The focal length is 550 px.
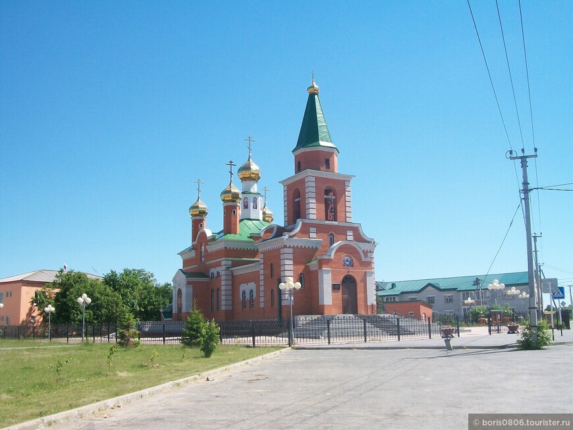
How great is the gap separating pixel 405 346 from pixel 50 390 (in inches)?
570

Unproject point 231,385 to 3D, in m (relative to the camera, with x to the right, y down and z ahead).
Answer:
(-1.21, 3.74, 12.13)

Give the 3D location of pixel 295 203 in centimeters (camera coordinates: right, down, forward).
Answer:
(61, -82, 3819)

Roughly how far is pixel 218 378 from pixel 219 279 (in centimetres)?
2931

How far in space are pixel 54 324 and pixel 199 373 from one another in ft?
117

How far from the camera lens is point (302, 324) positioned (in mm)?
31766

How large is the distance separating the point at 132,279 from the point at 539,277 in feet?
114

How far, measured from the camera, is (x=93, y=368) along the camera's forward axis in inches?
606

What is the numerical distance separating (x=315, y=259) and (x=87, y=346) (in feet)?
47.2

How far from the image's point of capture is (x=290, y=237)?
34781 mm

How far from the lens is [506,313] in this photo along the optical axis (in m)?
50.4

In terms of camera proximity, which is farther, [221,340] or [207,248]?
[207,248]

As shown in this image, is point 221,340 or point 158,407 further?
point 221,340

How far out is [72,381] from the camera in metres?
12.4

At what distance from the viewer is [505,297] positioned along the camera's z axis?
52.7 meters

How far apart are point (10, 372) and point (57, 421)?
8116mm

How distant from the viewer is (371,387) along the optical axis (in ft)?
35.4

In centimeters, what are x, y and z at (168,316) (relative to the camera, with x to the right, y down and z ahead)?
(-1026, 885, 4825)

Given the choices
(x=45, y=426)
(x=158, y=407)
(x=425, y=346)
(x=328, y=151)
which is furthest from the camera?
(x=328, y=151)

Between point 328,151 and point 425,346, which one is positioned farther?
point 328,151

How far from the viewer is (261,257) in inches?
1478

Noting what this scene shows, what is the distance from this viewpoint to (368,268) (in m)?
36.0

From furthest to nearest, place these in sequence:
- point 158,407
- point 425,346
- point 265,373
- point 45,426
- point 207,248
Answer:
1. point 207,248
2. point 425,346
3. point 265,373
4. point 158,407
5. point 45,426
